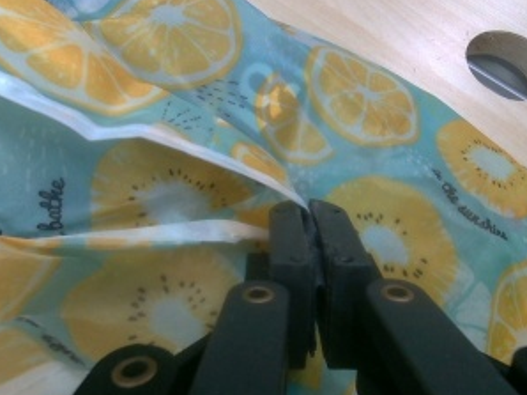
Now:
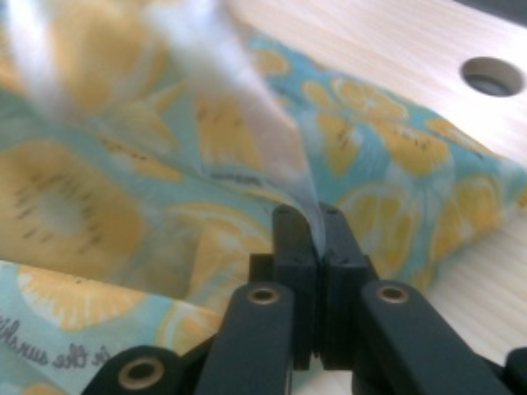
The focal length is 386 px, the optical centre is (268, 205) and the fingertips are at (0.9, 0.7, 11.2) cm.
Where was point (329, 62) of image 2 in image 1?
[290, 23]
